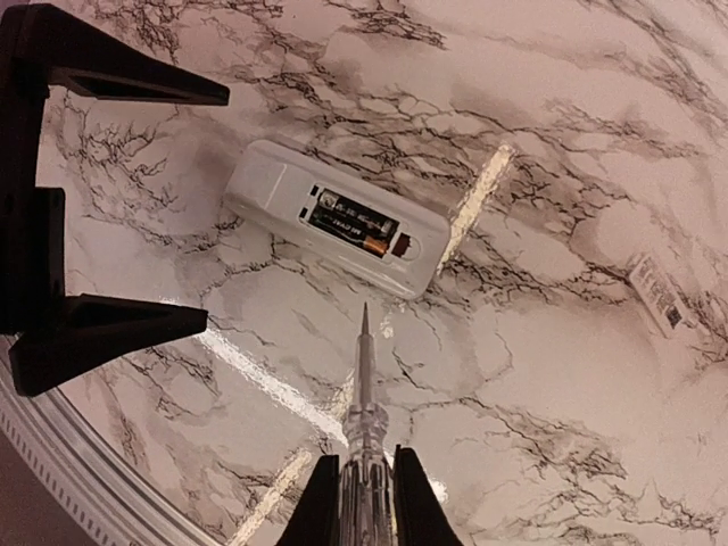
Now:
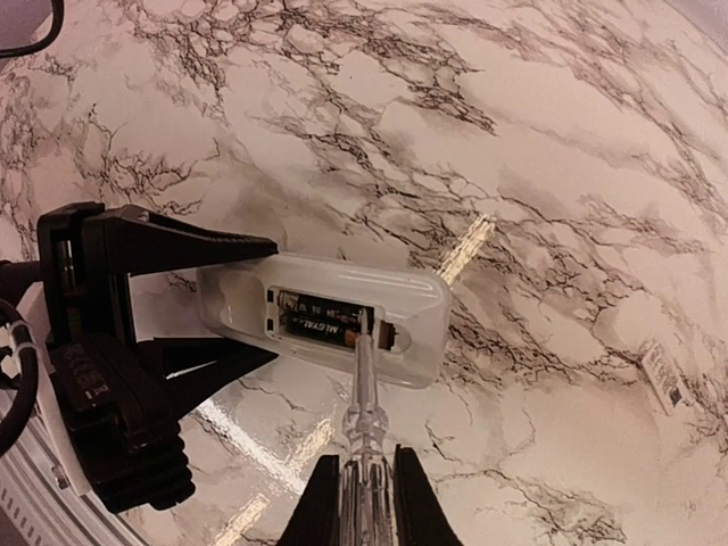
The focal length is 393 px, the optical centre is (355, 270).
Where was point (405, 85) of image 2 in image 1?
[348, 14]
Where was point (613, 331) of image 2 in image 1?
[594, 245]
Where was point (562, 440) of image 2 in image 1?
[543, 365]
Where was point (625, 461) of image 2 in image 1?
[618, 388]
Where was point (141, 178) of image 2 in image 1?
[113, 148]
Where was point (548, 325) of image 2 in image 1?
[518, 241]
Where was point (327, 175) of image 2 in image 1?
[276, 115]
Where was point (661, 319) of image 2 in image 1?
[651, 230]
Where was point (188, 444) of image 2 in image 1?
[177, 389]
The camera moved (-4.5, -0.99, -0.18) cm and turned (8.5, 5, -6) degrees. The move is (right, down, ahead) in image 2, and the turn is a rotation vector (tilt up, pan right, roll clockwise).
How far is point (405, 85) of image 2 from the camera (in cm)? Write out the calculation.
In image 1: (348, 14)
Lens distortion: too large to triangulate
Depth ≈ 25.8 cm
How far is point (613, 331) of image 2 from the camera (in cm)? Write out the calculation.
In image 1: (594, 245)
Lens distortion: too large to triangulate
Depth ≈ 21.6 cm
